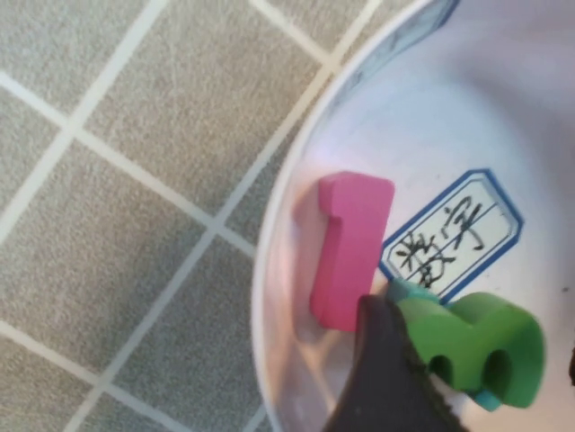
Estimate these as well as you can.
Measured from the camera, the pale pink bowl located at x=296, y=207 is 133 mm away.
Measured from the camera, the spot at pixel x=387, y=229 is 142 mm away.
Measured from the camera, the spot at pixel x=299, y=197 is 133 mm away.
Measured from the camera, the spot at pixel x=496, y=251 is 151 mm away.
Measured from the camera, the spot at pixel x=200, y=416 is 153 mm away.
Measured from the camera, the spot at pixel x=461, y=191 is 146 mm away.
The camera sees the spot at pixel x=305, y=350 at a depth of 133 mm.
